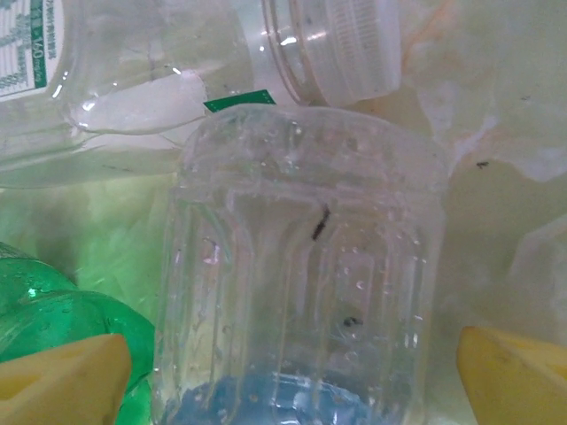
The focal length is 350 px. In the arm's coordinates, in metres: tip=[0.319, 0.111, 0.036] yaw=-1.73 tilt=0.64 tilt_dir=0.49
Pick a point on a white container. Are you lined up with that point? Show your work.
White container: pixel (109, 81)
Spot straight below the gripper: (322, 325)
Error right in the picture ≈ -0.034 m
Error up in the picture ≈ 0.068 m
Picture right, in the arm's axes = (cos(yaw), sin(yaw)) = (cos(-1.73), sin(-1.73)) = (-0.159, -0.987)
Picture up, in the arm's axes = (-sin(yaw), cos(yaw)) = (0.987, -0.159)
Move = error right · picture right + error up · picture up = -0.034 · (-0.159, -0.987) + 0.068 · (0.987, -0.159) = (0.073, 0.023) m
New position = tip + move = (0.319, 0.111) + (0.073, 0.023) = (0.392, 0.134) m
Length of the move = √(0.073² + 0.023²) = 0.077 m
Lined up (within 0.02 m)? 0.077 ≥ 0.02, so no
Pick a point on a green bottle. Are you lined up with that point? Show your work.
Green bottle: pixel (46, 313)
Spot straight below the gripper: (322, 325)
Error right in the picture ≈ -0.074 m
Error up in the picture ≈ 0.007 m
Picture right, in the arm's axes = (cos(yaw), sin(yaw)) = (cos(-1.73), sin(-1.73)) = (-0.159, -0.987)
Picture up, in the arm's axes = (-sin(yaw), cos(yaw)) = (0.987, -0.159)
Move = error right · picture right + error up · picture up = -0.074 · (-0.159, -0.987) + 0.007 · (0.987, -0.159) = (0.019, 0.072) m
New position = tip + move = (0.319, 0.111) + (0.019, 0.072) = (0.338, 0.183) m
Length of the move = √(0.019² + 0.072²) = 0.074 m
Lined up (within 0.02 m)? 0.074 ≥ 0.02, so no
